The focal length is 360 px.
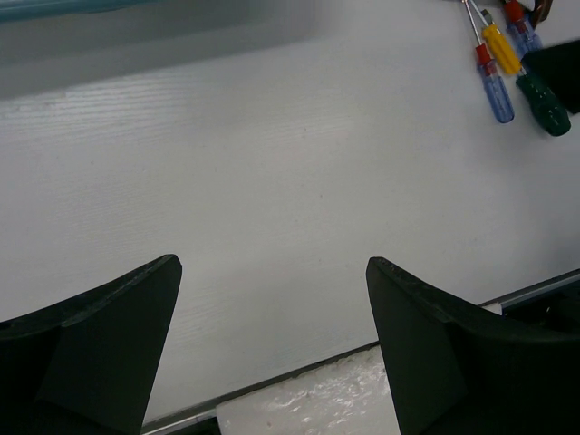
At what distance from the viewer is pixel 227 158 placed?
35.9 cm

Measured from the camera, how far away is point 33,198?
31.1 centimetres

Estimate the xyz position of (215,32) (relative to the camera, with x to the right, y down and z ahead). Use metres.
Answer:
(-0.069, -0.186, 0.342)

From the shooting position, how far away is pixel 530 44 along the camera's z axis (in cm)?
44.7

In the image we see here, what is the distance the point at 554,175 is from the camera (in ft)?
1.642

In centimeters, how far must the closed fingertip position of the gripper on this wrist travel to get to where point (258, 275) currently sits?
23.8

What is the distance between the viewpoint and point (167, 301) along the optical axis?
137 millimetres

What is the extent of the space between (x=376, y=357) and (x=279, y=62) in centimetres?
36.3

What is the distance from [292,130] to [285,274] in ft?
0.509

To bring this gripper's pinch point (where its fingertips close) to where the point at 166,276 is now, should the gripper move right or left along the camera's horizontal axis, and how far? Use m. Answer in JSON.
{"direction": "left", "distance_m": 0.040}

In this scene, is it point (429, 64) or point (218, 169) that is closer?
point (218, 169)

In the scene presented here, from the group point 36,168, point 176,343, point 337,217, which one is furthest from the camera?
point 337,217

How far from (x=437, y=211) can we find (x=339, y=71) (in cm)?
21.0

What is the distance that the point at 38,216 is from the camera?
1.031ft

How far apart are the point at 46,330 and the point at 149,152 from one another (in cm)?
29.2

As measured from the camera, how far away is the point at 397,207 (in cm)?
42.7

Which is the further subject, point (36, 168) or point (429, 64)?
point (429, 64)

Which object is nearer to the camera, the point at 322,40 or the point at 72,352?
the point at 72,352

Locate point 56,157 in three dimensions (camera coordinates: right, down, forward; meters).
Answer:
(-0.205, -0.059, 0.313)

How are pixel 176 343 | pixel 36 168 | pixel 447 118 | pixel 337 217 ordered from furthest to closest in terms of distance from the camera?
pixel 447 118 > pixel 337 217 > pixel 176 343 > pixel 36 168

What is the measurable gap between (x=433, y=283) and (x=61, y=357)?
1.488 feet

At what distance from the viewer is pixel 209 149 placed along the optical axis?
353 mm

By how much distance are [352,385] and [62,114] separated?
1.399 ft

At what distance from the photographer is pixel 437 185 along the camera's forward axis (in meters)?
0.441

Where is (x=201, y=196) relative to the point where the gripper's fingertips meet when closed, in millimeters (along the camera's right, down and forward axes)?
(-79, -44, 206)

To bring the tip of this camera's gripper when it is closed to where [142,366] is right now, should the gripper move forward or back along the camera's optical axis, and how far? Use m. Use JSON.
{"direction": "back", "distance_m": 0.036}

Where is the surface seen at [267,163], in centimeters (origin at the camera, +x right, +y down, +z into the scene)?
(-1.9, -6.2, 37.3)
